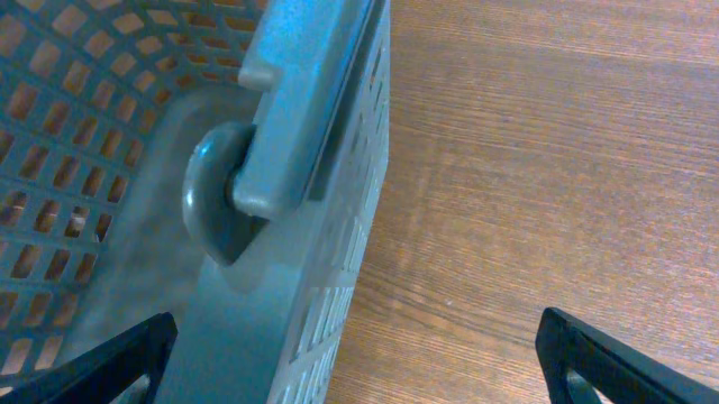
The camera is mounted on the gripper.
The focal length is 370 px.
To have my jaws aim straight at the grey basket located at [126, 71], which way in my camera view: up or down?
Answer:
up
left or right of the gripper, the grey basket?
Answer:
left
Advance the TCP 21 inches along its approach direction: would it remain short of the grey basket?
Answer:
no
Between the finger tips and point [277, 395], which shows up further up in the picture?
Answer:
the finger tips
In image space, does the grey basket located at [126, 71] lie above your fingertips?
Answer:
yes
